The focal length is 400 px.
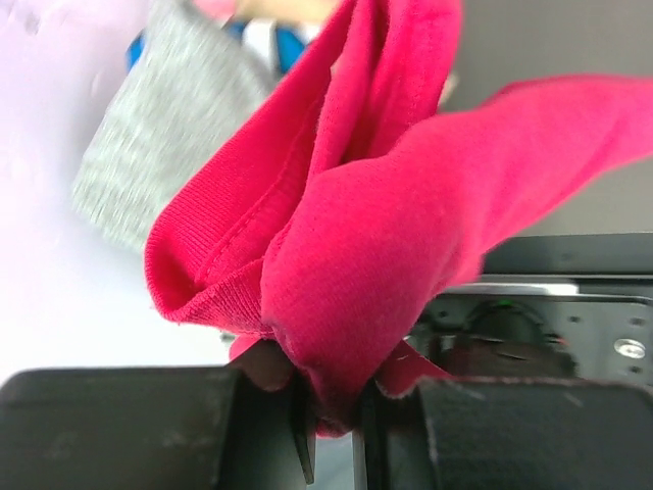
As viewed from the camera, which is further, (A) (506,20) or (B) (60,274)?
(B) (60,274)

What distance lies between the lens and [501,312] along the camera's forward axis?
308 mm

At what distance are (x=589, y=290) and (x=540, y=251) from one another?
4.5 centimetres

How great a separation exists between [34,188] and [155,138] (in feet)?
0.34

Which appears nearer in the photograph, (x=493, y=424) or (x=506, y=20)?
(x=493, y=424)

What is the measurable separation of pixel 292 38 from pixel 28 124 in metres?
0.20

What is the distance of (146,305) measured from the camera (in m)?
0.38

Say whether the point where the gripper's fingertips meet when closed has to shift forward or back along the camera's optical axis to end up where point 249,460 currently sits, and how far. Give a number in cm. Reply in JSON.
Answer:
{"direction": "back", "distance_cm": 11.0}

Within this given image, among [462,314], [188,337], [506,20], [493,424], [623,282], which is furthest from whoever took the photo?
[188,337]

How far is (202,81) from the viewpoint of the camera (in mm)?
250

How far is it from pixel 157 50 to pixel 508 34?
0.757 ft

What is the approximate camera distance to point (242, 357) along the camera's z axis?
0.08 m

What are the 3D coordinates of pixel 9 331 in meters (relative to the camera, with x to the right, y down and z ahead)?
(-0.223, 0.059, 0.273)

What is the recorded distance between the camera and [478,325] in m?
0.31

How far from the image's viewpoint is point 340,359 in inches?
2.98

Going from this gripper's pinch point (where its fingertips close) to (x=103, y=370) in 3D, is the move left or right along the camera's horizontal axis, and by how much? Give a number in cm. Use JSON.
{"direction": "left", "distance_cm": 2.1}

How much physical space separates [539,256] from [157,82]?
0.30 metres

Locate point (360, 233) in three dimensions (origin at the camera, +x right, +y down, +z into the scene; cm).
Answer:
(0.6, -0.2, 7.7)

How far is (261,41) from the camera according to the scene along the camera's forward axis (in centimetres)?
25.6

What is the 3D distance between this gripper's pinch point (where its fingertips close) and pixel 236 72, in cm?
16.9

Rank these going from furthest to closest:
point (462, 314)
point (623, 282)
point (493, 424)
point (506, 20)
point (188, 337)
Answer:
point (188, 337) → point (462, 314) → point (623, 282) → point (506, 20) → point (493, 424)

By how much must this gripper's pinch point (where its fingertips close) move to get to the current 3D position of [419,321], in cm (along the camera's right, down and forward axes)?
(7.9, 5.0, 21.4)

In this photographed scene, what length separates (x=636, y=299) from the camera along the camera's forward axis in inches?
11.33

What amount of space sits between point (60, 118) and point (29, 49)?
0.05m

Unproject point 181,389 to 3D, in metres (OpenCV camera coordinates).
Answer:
(-0.012, 0.012, 0.032)

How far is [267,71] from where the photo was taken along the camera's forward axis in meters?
0.24

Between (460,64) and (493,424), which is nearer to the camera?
(493,424)
